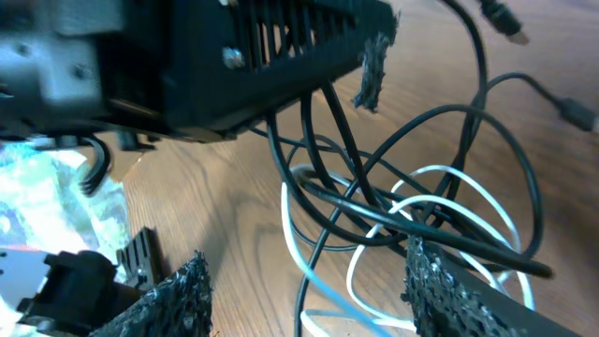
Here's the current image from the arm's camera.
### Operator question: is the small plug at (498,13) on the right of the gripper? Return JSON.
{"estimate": true}

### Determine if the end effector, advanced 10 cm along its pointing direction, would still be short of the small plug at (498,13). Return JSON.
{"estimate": false}

